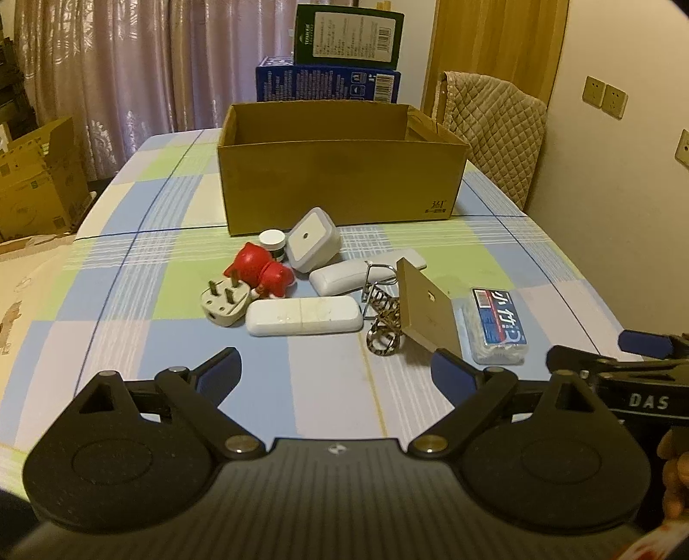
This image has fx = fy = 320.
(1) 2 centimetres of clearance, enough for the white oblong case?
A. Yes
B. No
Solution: B. No
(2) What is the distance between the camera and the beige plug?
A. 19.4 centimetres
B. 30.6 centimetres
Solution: B. 30.6 centimetres
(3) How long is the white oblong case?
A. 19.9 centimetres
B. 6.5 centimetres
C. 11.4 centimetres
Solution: C. 11.4 centimetres
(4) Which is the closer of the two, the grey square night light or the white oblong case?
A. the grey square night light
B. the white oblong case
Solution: B. the white oblong case
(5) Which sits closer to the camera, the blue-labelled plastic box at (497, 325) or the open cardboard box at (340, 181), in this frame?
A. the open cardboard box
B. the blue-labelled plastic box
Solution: B. the blue-labelled plastic box
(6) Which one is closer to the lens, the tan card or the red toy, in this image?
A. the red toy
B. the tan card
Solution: B. the tan card
